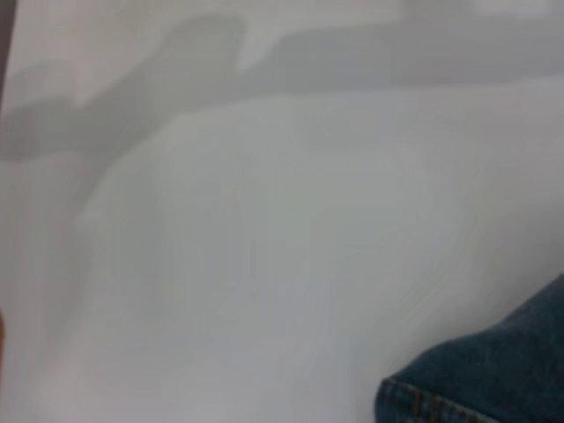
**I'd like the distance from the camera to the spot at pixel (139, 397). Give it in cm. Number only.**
25.8

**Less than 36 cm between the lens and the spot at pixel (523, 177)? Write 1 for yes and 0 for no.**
1

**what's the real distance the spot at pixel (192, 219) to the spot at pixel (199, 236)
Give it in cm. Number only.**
1.3

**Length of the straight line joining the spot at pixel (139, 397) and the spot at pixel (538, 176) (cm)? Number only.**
22.6

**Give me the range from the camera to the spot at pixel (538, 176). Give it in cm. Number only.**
27.5

